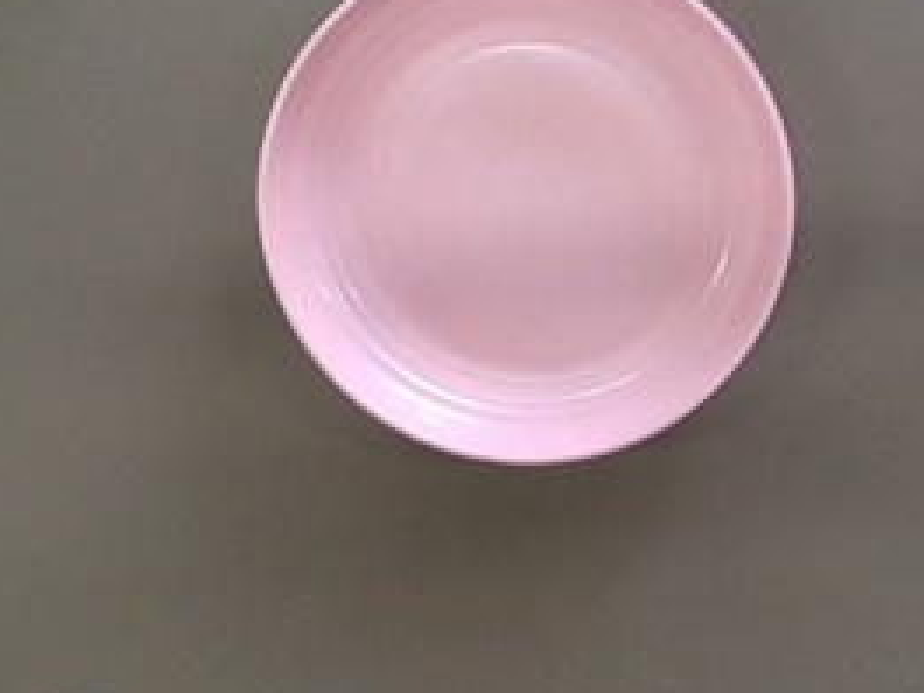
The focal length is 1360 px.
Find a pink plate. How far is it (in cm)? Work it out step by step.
Pixel: (523, 197)
Endpoints: (257, 201), (796, 201)
Apparent span = 796 - 257 = 539 px
Physical span ≈ 19.8 cm
Distance from the camera = focal length × physical span / apparent span = 1360 × 19.8 / 539 = 50.0 cm
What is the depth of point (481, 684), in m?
0.561
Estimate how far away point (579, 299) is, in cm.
52.7
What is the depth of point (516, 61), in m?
0.509
